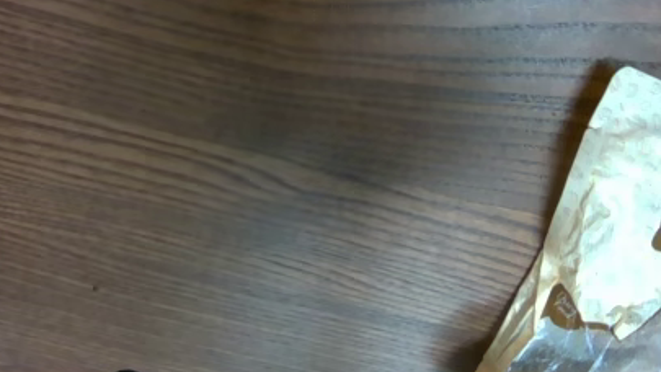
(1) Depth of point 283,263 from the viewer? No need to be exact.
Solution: 28 centimetres
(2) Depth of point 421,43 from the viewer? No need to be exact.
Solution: 23 centimetres
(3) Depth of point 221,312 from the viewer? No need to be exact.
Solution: 30 centimetres
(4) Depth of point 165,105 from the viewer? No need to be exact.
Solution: 26 centimetres
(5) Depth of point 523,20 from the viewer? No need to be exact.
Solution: 22 centimetres
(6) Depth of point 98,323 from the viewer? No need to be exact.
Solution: 31 centimetres
